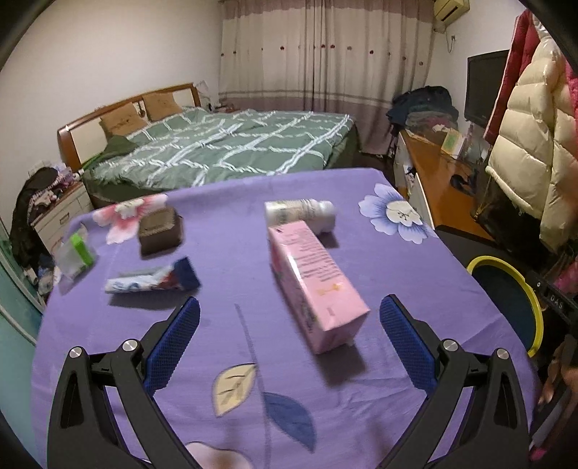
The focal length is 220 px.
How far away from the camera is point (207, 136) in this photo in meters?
1.368

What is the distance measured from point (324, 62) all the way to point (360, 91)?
62.8 centimetres

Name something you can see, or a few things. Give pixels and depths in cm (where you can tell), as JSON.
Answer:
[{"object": "television", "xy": [484, 90]}, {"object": "bed", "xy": [231, 152], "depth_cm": 105.6}, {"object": "wooden headboard", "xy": [70, 147]}, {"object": "white wall", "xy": [108, 54]}, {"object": "purple table", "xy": [224, 346], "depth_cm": 17.9}, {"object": "low wooden cabinet", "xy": [434, 170], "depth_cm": 99.6}]

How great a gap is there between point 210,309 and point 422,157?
56.91 inches

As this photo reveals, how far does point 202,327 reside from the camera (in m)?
0.193

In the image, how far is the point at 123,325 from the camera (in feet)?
0.596

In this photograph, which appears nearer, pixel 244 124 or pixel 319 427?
pixel 319 427

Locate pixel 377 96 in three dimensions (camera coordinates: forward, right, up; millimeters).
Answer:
(2281, 1163, 1832)

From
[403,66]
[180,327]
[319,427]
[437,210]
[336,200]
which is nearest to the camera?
[180,327]

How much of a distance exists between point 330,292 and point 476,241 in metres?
0.750

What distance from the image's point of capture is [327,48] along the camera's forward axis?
2096 millimetres

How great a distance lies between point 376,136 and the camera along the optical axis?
2.572 meters

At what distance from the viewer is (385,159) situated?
8.687 ft

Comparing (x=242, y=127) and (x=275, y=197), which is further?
(x=242, y=127)

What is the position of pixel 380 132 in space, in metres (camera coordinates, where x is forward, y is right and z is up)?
(2.520, 1.232, 1.405)

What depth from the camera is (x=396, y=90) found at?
2132 millimetres

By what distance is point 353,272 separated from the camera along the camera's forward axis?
0.804ft

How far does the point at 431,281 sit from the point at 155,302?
0.326 meters
